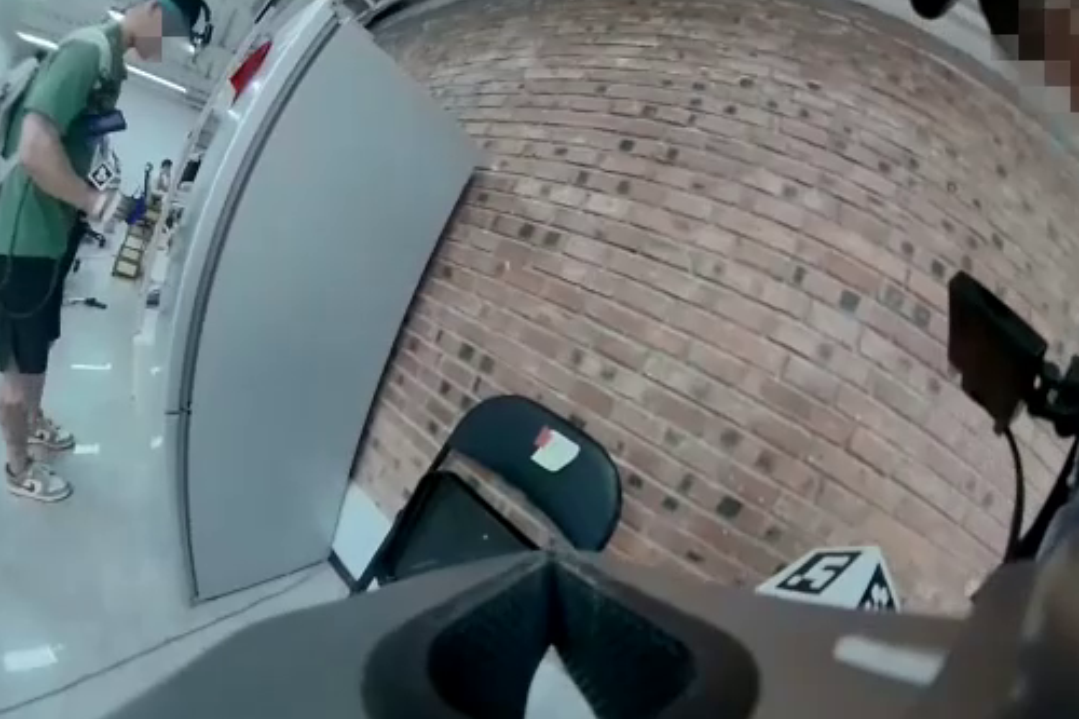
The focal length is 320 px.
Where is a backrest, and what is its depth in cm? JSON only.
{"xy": [516, 439], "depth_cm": 70.7}
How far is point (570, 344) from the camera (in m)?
0.713
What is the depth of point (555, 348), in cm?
72.9
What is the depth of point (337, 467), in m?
0.898
